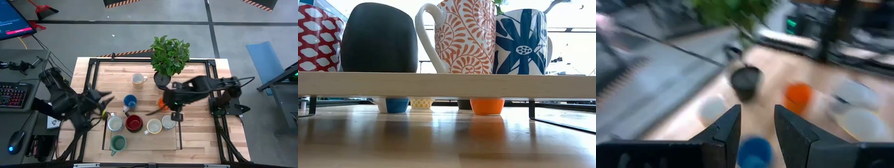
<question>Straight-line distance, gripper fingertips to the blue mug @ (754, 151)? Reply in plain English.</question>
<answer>Around 325 millimeters, I'd say.</answer>
